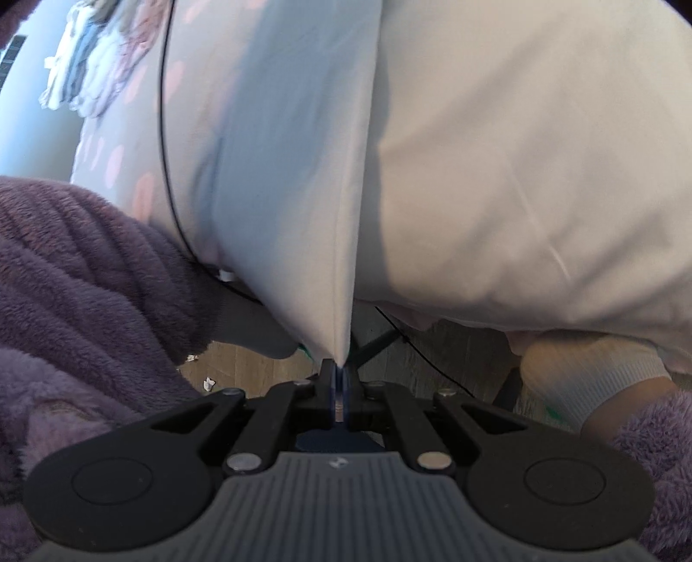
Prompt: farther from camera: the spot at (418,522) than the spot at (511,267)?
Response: No

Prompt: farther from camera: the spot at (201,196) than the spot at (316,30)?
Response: Yes

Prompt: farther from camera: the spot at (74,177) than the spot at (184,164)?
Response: Yes

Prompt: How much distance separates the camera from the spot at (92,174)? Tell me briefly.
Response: The camera is 48.5 cm from the spot at (92,174).

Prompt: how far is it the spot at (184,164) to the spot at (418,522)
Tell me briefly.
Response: 30.9 cm

